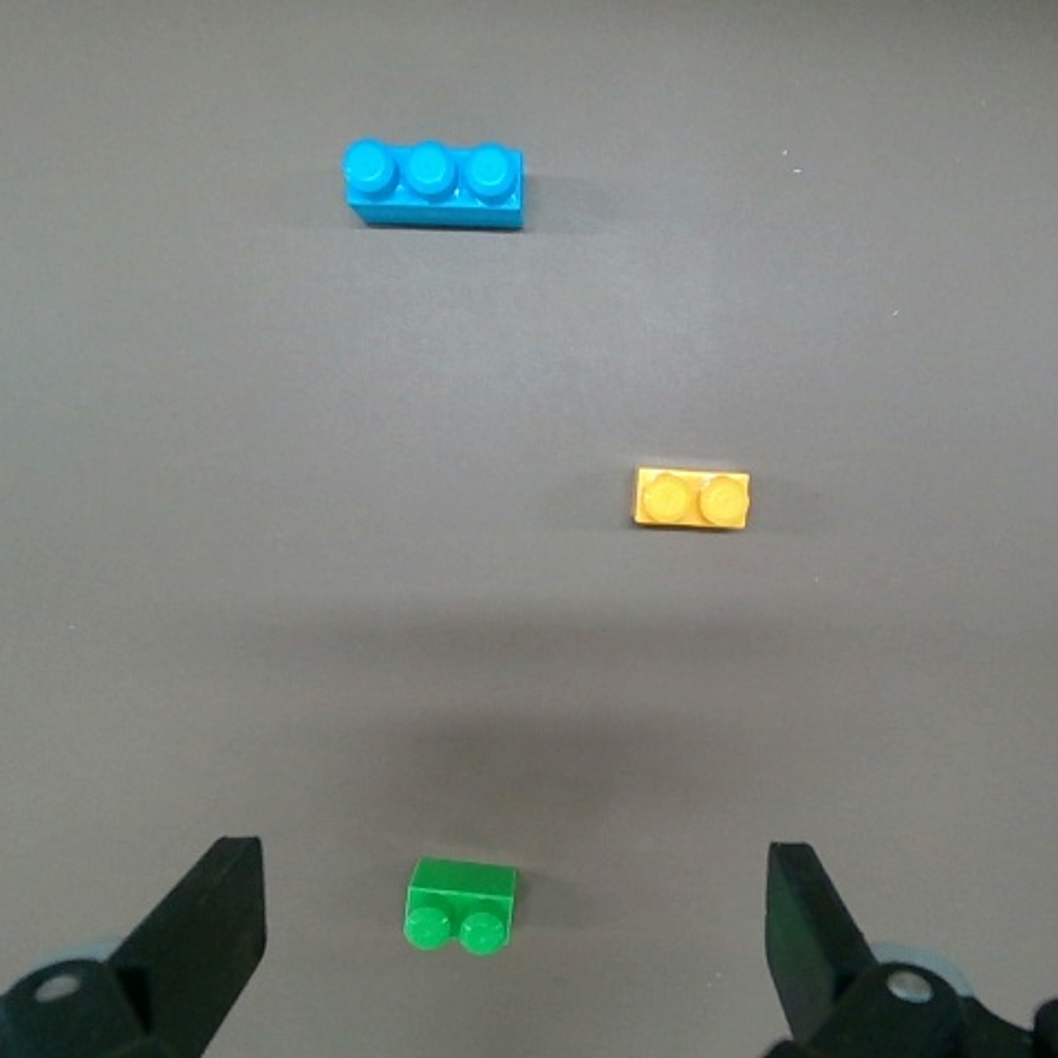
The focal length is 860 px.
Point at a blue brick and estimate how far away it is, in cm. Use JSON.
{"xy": [426, 186], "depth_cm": 45.0}
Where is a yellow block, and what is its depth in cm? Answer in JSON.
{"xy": [671, 497], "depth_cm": 47.1}
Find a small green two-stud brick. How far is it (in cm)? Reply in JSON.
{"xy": [457, 898], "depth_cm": 50.0}
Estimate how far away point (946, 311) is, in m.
0.507
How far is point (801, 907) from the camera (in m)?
0.126
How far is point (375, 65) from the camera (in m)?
0.483
